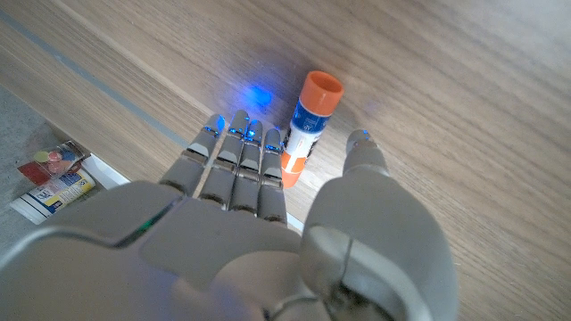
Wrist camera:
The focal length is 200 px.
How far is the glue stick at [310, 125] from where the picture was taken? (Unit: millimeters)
144 mm
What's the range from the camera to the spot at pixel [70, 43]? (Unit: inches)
10.2 in
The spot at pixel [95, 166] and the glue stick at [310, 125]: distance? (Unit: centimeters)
91.2 cm
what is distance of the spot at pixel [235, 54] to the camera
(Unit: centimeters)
16.8 cm
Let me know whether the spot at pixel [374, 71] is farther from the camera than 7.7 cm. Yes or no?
yes
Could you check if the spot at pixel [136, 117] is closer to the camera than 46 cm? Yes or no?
yes
